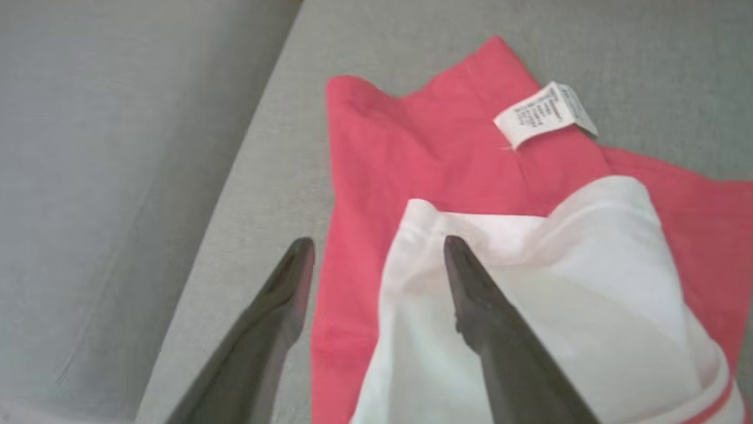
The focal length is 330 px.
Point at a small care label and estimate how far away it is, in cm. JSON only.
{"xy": [543, 114], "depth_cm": 19.0}
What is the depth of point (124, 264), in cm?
31.3
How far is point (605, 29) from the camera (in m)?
0.217
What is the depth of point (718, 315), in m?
0.143
